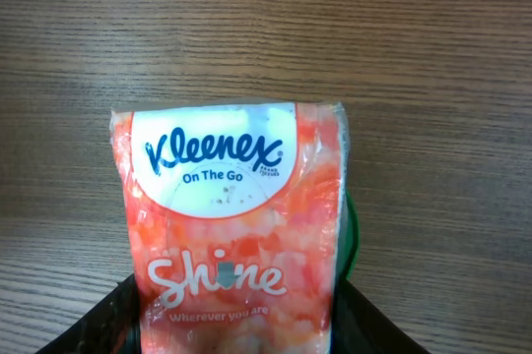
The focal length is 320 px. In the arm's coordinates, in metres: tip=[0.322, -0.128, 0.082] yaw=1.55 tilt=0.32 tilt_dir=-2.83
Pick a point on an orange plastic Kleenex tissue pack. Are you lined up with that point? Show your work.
Orange plastic Kleenex tissue pack: pixel (233, 226)
Going straight down, the gripper lands at: (232, 290)
Error right in the image ≈ 0.002 m
Error up in the image ≈ 0.027 m
Image right, in the arm's axes = (cos(yaw), sin(yaw)) = (cos(1.55), sin(1.55)) = (0.021, 1.000)
Image up, in the arm's axes = (-sin(yaw), cos(yaw)) = (-1.000, 0.021)
Move = error right × image right + error up × image up = 0.002 × (0.021, 1.000) + 0.027 × (-1.000, 0.021) = (-0.027, 0.003) m
Target = tip + move = (0.322, -0.128) + (-0.027, 0.003) = (0.295, -0.125) m
Length of the move = √((-0.027)² + 0.003²) = 0.027 m
Lined up (within 0.02 m)? 0.027 ≥ 0.02, so no
